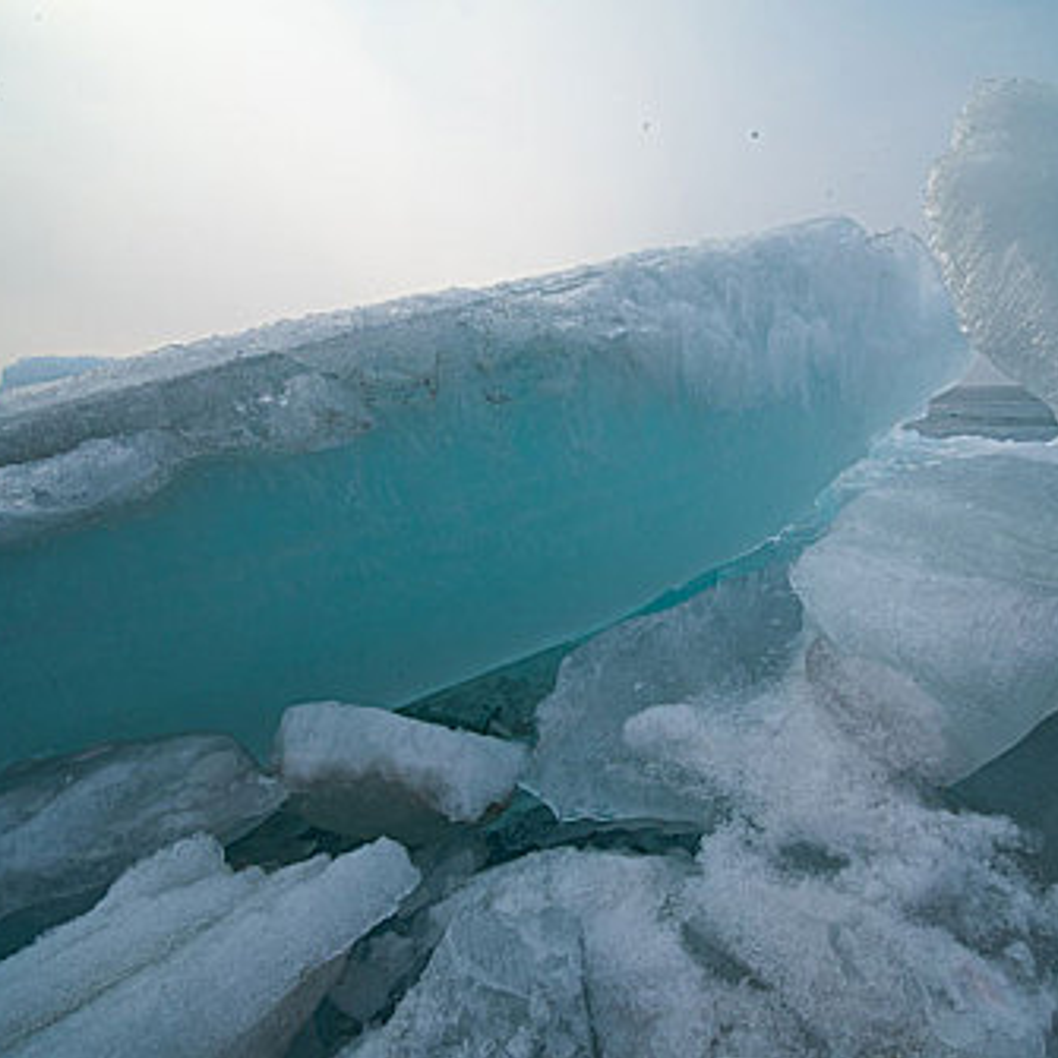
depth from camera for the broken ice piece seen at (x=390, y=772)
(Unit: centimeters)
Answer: 95.0
